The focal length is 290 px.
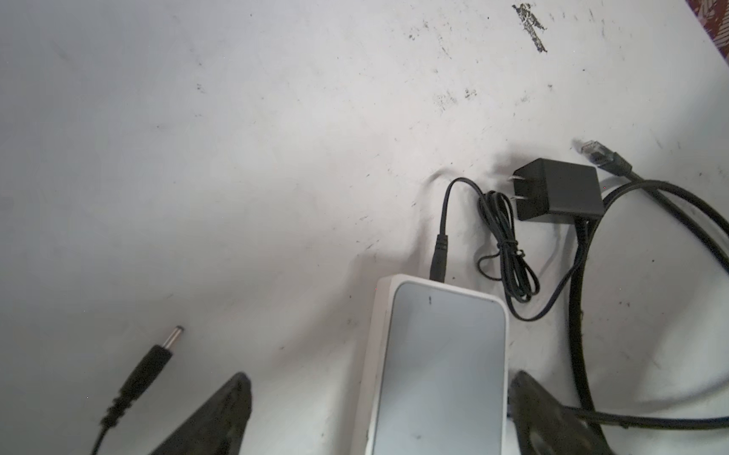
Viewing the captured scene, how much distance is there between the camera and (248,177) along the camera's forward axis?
0.496ft

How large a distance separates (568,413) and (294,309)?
0.113 metres

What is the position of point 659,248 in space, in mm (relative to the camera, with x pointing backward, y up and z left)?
(-227, -16, -246)

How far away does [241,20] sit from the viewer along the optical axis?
0.550ft

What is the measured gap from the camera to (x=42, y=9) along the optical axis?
142 mm

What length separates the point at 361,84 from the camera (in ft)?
0.593

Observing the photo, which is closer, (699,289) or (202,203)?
(202,203)

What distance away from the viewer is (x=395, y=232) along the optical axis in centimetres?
16.7

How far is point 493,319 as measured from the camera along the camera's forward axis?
150 mm

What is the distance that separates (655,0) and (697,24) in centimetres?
7.7

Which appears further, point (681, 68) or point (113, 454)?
point (681, 68)

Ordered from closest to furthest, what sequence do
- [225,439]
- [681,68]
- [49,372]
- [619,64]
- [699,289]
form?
[225,439] → [49,372] → [699,289] → [619,64] → [681,68]

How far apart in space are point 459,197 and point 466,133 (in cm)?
4.6

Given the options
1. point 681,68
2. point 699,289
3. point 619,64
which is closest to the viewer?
point 699,289

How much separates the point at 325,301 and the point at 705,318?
12.34 inches

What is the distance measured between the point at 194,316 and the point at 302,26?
164 mm

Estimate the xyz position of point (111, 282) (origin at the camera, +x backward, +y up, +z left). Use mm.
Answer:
(-128, -22, 107)

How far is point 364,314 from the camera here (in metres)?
0.153

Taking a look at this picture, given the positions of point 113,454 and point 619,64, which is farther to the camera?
point 619,64

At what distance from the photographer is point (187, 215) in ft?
0.461

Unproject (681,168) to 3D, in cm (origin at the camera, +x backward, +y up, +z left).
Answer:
(-25.8, 5.3, -30.5)

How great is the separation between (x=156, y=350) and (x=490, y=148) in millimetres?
214

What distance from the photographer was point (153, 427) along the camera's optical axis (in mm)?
122
